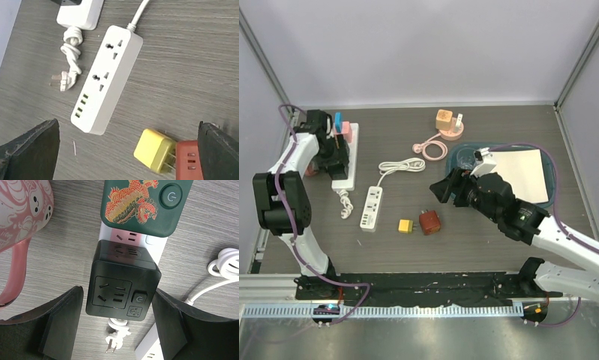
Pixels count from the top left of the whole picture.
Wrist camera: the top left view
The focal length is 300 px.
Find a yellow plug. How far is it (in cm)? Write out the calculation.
Position in the image: (153, 151)
Edges: (148, 167), (163, 133)
Size in the image = √((163 - 148)² + (167 - 133)²) = 37 px
True size ≈ 4.4 cm
Distance from the camera = focal length × true size / size in the image = 300 × 4.4 / 37 = 35.7 cm
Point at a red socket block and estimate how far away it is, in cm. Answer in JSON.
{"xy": [190, 170], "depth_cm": 29.2}
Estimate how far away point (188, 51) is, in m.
0.39
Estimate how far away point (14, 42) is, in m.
0.67
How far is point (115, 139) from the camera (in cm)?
43.2
